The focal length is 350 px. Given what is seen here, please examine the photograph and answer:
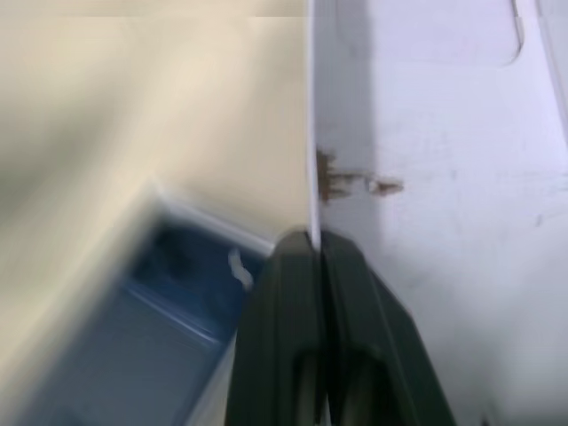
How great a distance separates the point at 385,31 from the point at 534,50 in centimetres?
7.8

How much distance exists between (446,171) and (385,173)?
0.084 feet

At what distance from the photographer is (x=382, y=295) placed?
6.8cm

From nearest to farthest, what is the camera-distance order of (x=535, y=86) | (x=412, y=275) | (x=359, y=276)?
(x=359, y=276) < (x=412, y=275) < (x=535, y=86)

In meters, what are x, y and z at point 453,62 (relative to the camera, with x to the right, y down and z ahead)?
(0.080, -0.068, 0.159)

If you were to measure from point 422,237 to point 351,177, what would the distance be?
3.4 cm

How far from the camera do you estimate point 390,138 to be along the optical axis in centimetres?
14.0

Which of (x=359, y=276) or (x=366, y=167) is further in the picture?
(x=366, y=167)

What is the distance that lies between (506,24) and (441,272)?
13.5cm

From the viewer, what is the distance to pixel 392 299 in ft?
0.224

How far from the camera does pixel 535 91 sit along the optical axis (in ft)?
0.532

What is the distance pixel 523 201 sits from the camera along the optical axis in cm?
13.9

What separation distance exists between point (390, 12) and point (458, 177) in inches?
3.30

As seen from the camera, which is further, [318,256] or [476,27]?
[476,27]

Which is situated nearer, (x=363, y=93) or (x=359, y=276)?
(x=359, y=276)

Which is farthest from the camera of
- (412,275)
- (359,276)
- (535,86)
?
(535,86)

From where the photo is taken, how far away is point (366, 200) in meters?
0.131

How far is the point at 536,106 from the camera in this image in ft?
0.523

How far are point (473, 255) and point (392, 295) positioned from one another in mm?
75

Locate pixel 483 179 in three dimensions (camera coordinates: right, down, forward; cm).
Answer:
(8.2, -1.3, 14.0)

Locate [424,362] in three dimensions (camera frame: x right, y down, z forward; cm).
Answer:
(2.5, 2.6, 6.0)

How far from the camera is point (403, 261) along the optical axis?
0.396 ft

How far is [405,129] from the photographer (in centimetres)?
14.3
